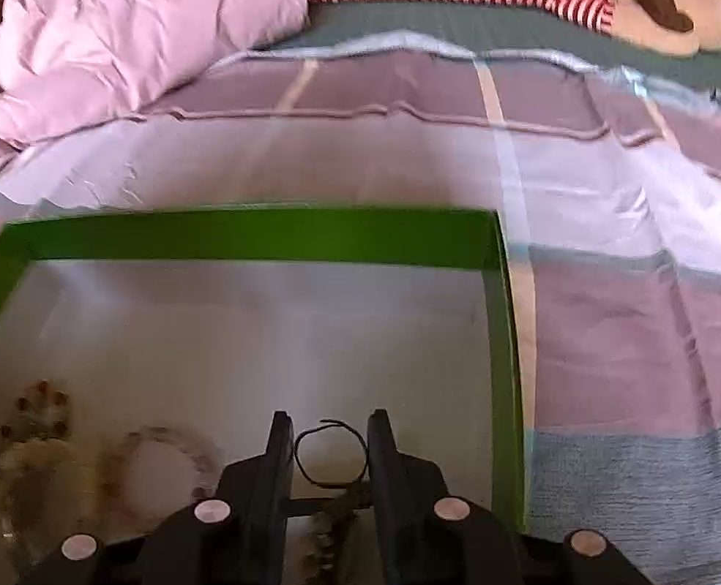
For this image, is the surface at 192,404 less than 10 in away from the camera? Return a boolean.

True

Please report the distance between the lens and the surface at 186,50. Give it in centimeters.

44.5 cm

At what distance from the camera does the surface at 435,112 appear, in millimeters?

383 mm

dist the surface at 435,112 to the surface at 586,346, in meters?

0.258 m

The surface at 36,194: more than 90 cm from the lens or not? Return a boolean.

False

